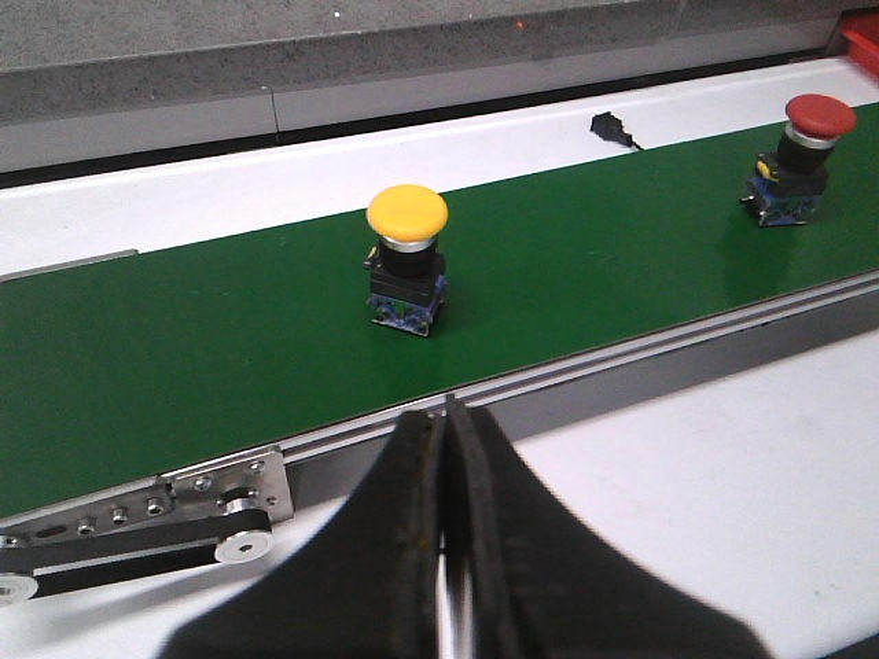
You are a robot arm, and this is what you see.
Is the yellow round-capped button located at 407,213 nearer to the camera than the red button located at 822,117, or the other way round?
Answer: That would be the yellow round-capped button.
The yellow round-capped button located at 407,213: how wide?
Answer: Looks like 3.6 centimetres.
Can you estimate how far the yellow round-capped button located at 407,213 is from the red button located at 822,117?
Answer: That's roughly 23.9 centimetres.
